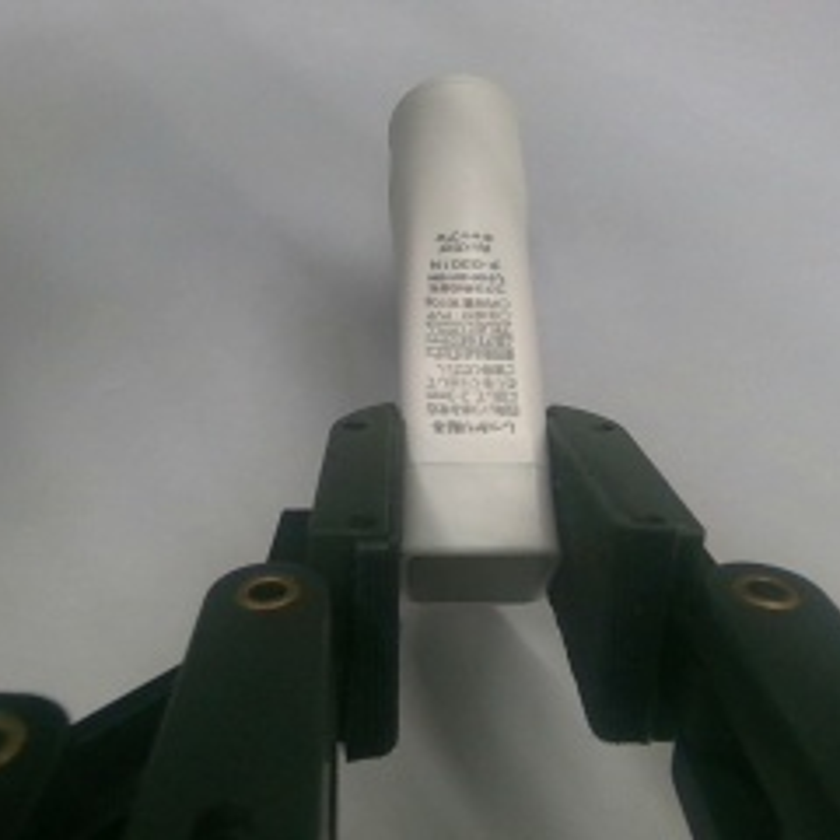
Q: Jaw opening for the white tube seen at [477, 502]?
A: roughly 0.016 meters
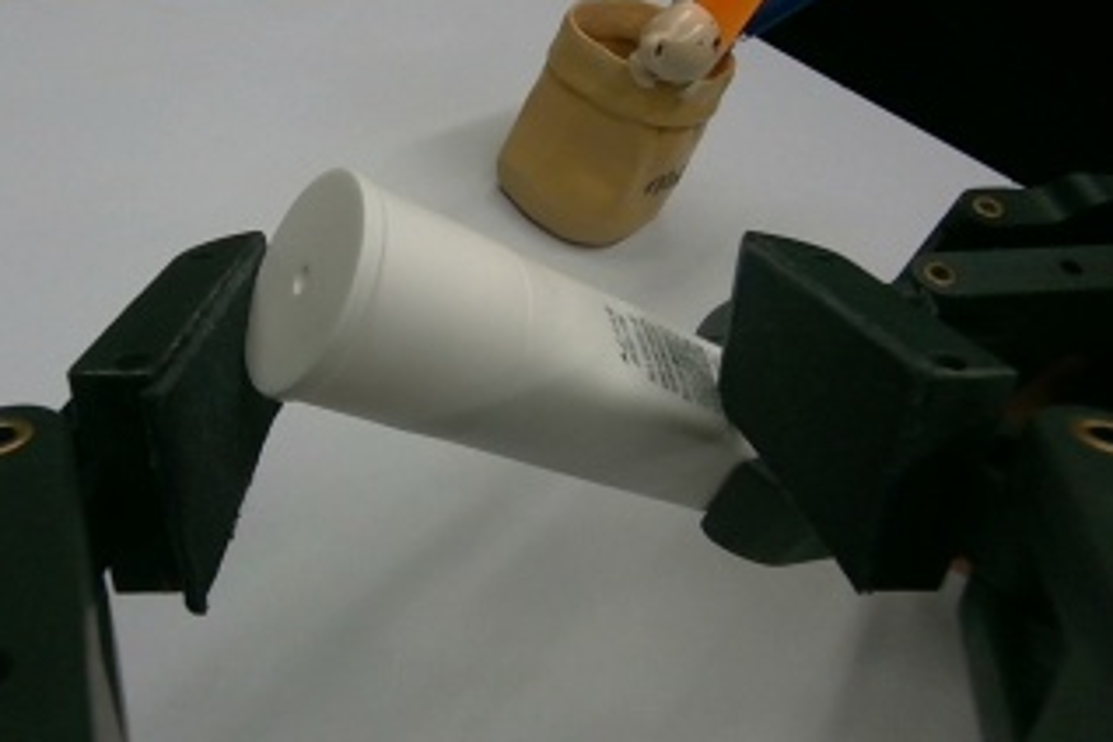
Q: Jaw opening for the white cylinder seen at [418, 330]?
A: roughly 0.021 meters
